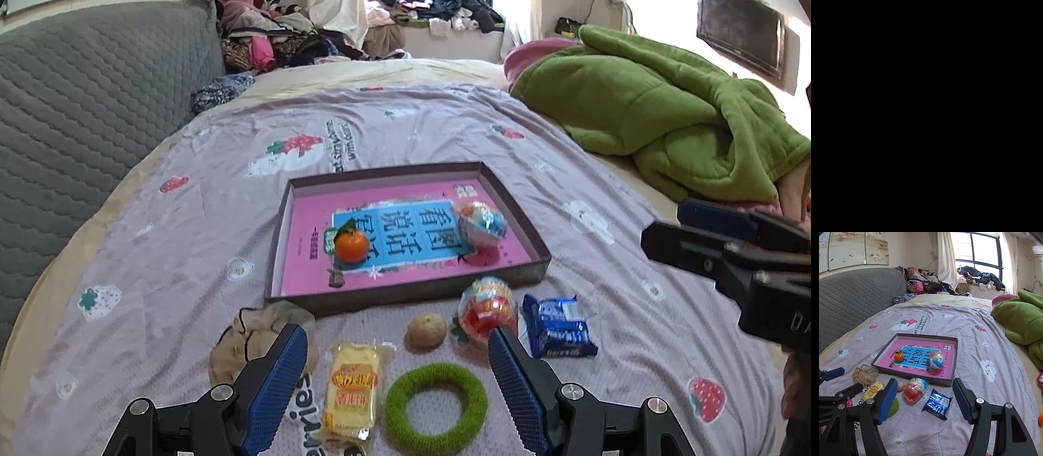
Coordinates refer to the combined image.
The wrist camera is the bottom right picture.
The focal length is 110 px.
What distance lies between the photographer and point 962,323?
61.5 cm

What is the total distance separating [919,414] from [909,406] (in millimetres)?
35

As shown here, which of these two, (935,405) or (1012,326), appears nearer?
(935,405)

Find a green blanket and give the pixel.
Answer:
[1035,328]

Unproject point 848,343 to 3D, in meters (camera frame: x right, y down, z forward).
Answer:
(-0.514, -0.013, 0.515)

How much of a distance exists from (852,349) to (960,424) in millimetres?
597

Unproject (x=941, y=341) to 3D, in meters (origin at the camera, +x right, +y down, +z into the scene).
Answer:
(0.045, -0.011, 0.477)

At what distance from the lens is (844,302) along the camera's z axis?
2.070 feet

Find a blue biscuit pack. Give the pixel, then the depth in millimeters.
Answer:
[937,404], 228 millimeters

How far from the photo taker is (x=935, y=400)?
0.24m

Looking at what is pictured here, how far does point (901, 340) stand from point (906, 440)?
43.3 centimetres

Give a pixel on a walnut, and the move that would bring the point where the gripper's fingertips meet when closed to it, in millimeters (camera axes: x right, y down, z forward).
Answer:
[900, 385], offset (-81, 72, 150)

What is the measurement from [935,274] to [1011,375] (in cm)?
260.4

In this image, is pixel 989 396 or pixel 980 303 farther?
pixel 980 303

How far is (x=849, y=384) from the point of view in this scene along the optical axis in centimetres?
28.8

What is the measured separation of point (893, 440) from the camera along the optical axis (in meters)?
0.15

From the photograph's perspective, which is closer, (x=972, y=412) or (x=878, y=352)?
(x=972, y=412)

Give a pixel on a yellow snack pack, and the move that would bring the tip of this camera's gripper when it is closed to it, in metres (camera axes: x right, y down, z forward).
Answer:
(873, 390), offset (-0.166, 0.089, 0.131)

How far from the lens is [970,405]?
0.07 m

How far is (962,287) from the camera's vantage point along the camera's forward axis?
7.429 feet

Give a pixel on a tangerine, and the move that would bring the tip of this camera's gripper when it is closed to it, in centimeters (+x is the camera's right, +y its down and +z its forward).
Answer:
[898,356], offset (-11.4, 0.0, 25.6)

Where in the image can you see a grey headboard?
[840, 297]

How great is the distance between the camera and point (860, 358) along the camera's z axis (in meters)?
0.40
